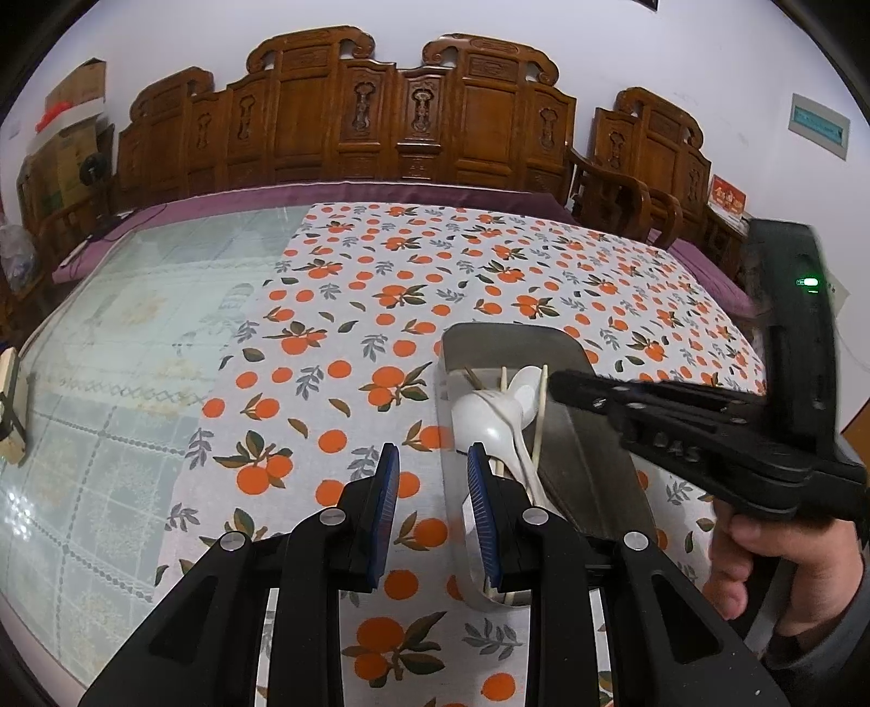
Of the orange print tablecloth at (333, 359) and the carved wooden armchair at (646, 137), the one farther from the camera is the carved wooden armchair.
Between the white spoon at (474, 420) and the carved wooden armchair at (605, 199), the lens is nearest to the white spoon.
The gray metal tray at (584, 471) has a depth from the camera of 0.242m.
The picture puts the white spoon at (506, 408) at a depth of 0.243m.
